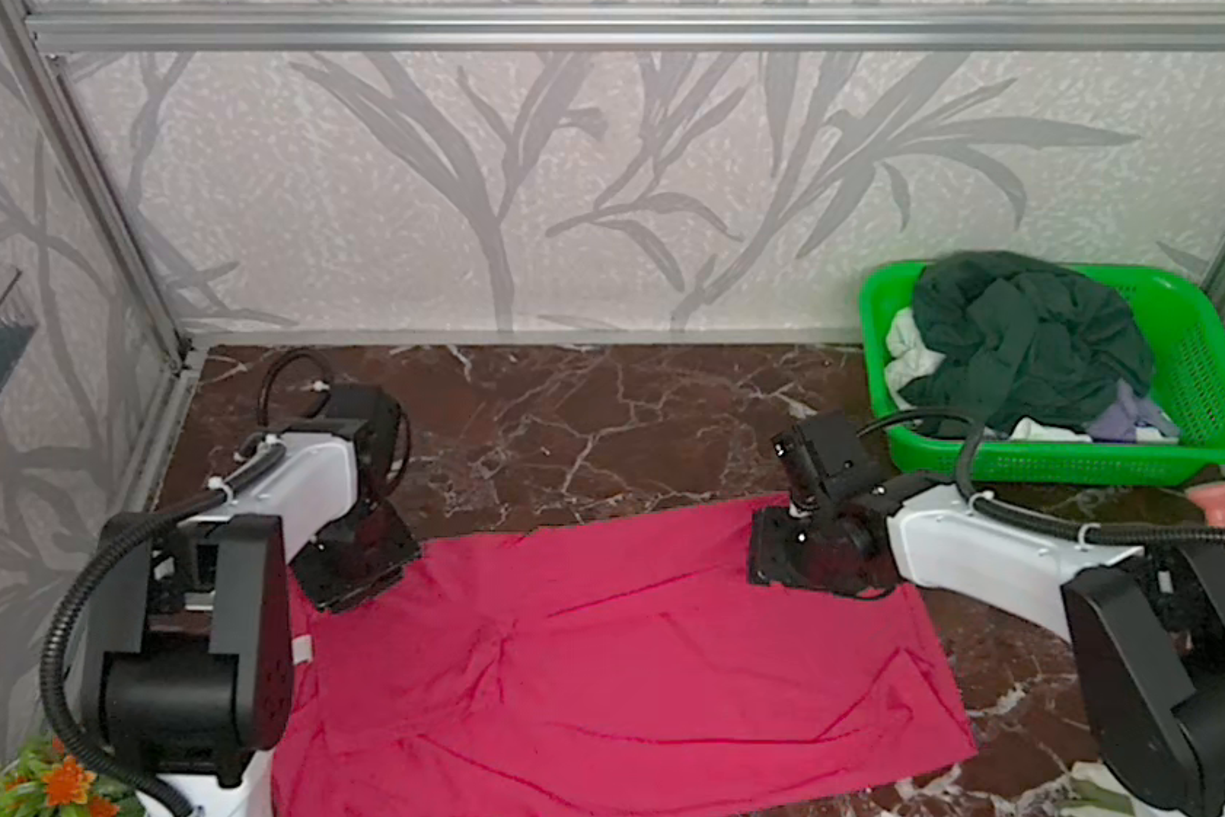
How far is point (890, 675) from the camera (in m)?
0.966
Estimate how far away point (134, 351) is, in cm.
122.3
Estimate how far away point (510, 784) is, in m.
0.904
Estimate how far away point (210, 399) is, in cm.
119.4
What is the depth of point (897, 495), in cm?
75.3
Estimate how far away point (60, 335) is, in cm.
106.7
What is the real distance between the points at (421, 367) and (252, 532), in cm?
67.1
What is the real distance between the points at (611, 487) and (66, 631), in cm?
64.9
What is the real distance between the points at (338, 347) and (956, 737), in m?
0.793
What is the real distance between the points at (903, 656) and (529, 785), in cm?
34.9
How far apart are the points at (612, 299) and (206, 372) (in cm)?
47.1
